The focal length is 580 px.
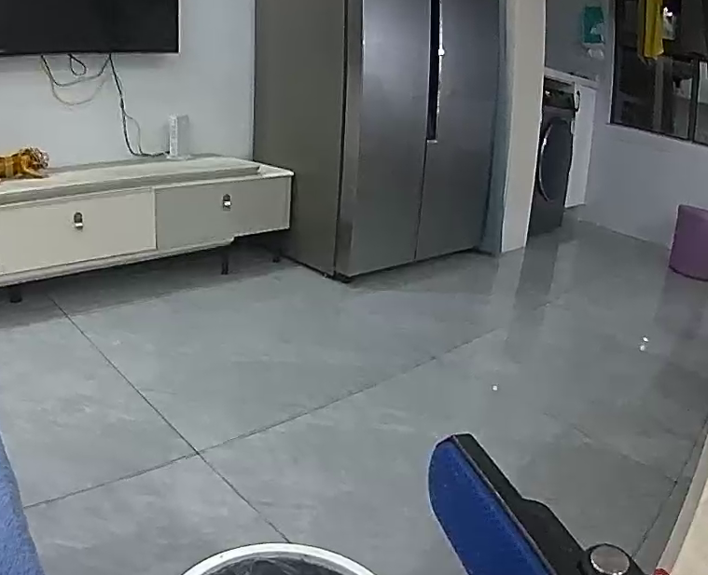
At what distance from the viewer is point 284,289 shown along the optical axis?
81.34 inches

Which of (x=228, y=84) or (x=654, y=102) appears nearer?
(x=228, y=84)

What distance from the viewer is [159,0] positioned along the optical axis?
70.37 inches

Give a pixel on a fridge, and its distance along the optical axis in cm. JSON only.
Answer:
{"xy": [379, 47], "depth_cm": 189.8}

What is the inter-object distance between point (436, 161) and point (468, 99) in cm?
33.5

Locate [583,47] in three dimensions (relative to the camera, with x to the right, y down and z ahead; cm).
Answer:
(167.3, -157.4, 347.6)

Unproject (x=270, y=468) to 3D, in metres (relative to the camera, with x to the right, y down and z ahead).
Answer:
(-0.159, 0.368, 1.119)

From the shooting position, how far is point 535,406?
58.29 inches

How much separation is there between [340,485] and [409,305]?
41.10 inches

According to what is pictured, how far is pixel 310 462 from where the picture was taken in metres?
1.157

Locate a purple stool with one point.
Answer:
(696, 239)

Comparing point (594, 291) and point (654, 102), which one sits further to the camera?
point (654, 102)

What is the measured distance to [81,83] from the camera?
1.745 meters

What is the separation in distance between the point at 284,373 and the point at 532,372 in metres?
0.750

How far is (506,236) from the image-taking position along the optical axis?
2.794 m

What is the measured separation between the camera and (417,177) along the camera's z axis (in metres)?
2.249

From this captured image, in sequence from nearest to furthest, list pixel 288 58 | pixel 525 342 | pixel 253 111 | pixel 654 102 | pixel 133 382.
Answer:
pixel 133 382 → pixel 525 342 → pixel 288 58 → pixel 253 111 → pixel 654 102

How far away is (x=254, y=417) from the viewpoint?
4.206ft

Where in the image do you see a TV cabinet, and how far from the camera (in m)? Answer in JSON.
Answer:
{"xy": [34, 234], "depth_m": 1.533}

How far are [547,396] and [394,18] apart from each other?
53.35 inches
